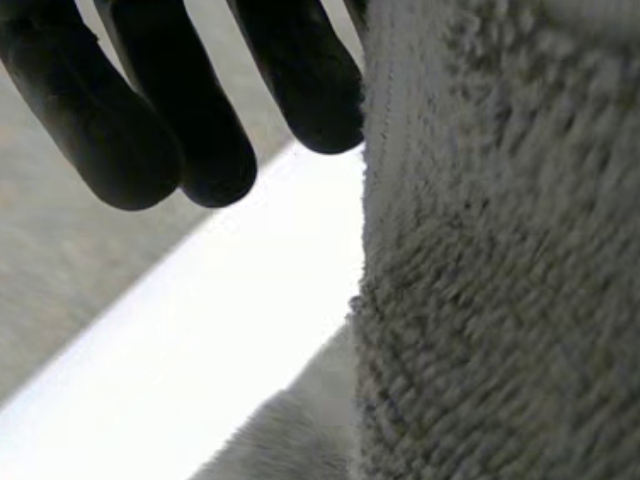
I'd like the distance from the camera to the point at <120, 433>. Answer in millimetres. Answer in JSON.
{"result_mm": 439}
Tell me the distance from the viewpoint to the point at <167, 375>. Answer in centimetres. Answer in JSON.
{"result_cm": 46}
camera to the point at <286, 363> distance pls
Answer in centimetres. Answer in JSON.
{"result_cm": 38}
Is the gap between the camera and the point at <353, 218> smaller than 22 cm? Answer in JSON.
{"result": false}
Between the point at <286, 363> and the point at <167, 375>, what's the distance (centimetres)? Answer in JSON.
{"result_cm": 12}
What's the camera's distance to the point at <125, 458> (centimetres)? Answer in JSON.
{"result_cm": 41}
